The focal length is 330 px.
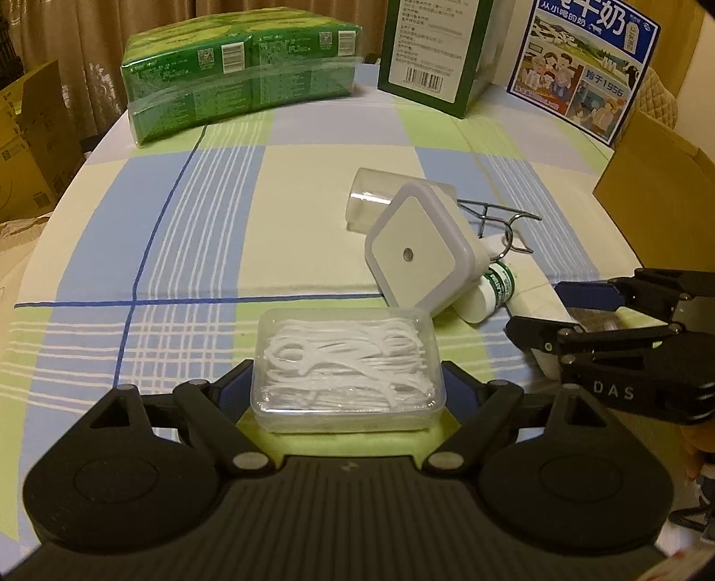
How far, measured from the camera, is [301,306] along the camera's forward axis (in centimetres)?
19.3

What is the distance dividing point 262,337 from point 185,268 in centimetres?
9.5

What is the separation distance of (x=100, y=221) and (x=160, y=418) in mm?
221

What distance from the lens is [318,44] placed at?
29.3 cm

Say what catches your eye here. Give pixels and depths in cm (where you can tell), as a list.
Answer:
- brown cardboard box [657, 179]
- blue-and-white milk box [586, 67]: 36.7 cm
- green shrink-wrapped tissue pack [241, 72]: 27.8 cm
- night light [420, 255]: 17.4 cm
- checked tablecloth [179, 250]: 20.9 cm
- dark green carton [438, 49]: 31.8 cm

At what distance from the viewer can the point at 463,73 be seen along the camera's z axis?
1.071ft

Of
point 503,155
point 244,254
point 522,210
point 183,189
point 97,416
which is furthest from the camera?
point 503,155

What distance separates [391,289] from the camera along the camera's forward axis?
19.5cm

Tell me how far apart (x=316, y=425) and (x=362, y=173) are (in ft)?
0.553

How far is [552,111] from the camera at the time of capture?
46.5 cm

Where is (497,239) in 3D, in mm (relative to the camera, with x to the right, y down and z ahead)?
(106, -32, 222)

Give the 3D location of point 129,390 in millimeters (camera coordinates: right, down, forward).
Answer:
(-65, 31, 80)

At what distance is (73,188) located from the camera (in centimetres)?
23.9

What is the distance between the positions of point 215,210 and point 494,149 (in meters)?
0.303

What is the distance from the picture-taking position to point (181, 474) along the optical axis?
0.168ft

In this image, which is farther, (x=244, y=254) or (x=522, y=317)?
(x=244, y=254)

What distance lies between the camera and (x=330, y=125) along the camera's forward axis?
322 millimetres

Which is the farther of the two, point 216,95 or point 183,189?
point 216,95
